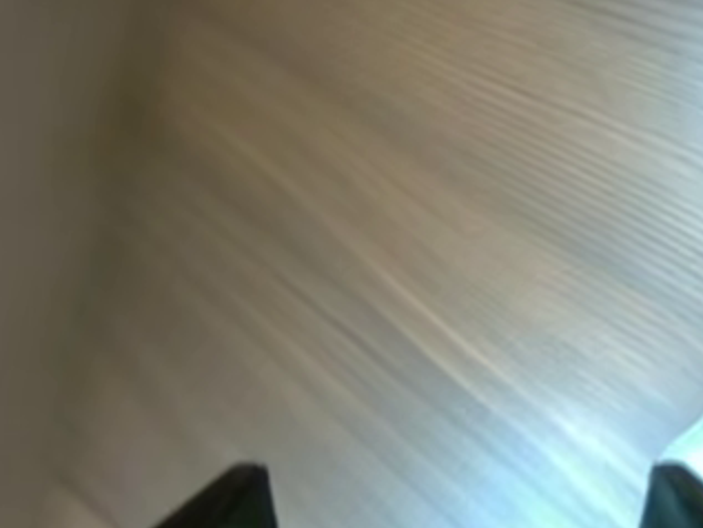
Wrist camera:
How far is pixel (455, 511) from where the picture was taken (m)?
0.206

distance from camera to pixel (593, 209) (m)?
0.168

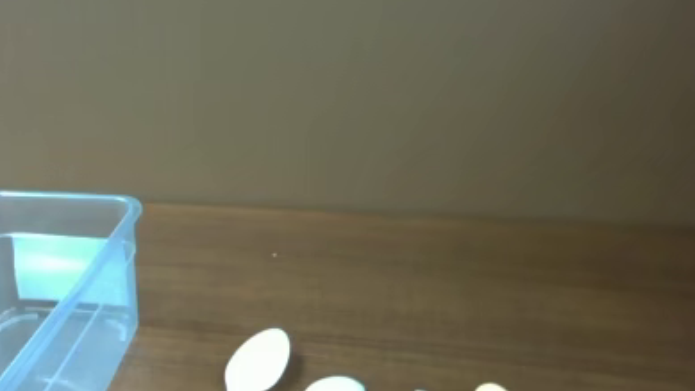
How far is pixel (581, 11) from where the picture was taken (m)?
0.563

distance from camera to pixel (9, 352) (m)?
0.374

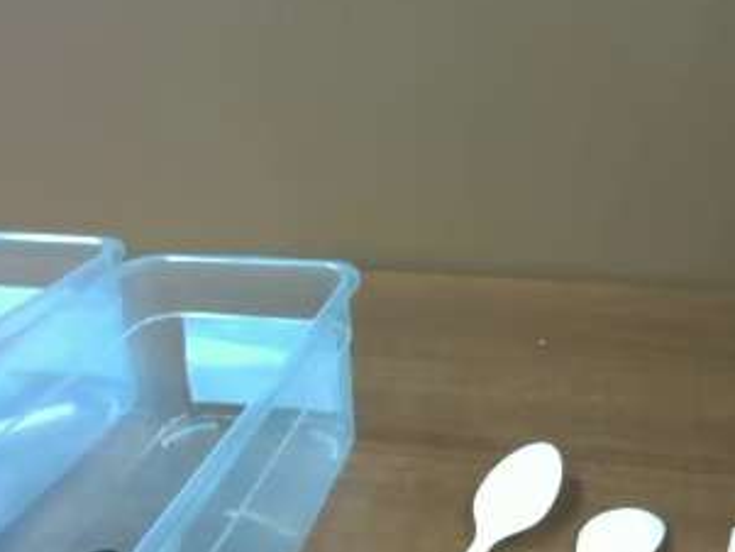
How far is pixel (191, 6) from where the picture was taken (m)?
0.625

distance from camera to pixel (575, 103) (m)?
0.564

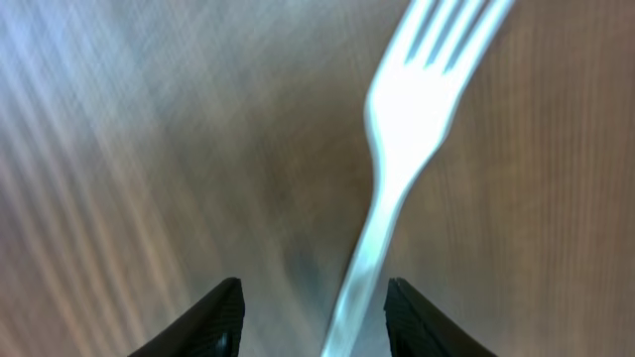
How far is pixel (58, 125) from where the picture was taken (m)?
0.101

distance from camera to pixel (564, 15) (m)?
0.101

